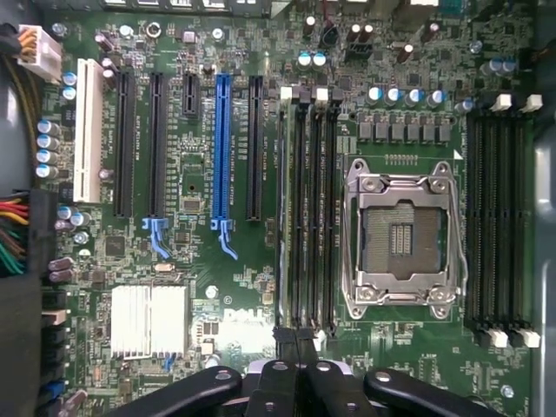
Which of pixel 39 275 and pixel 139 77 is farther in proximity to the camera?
pixel 139 77

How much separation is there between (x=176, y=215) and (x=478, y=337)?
8.12 inches

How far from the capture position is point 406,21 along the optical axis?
0.706ft

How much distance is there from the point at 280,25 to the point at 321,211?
125 millimetres

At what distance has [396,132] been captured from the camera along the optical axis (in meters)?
0.218

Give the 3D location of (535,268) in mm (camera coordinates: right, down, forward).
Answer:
(172, 37, 225)

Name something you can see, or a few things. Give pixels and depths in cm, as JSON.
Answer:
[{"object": "ram", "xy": [284, 209], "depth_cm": 22.0}, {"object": "socket", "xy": [401, 235], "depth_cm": 22.1}]

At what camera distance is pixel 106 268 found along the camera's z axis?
0.216 m

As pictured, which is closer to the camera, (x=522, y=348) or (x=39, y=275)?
(x=39, y=275)

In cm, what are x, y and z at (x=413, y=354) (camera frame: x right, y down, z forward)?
(8.9, 9.4, 22.3)

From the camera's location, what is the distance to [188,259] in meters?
0.218

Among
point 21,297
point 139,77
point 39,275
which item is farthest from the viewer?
point 139,77

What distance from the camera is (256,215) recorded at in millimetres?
217

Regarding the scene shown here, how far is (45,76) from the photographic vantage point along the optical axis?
209 millimetres

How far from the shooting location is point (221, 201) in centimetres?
21.3

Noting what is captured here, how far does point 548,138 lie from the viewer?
0.221 m

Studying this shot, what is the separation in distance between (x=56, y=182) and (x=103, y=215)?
0.120 ft

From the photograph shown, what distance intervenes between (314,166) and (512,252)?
5.65 inches
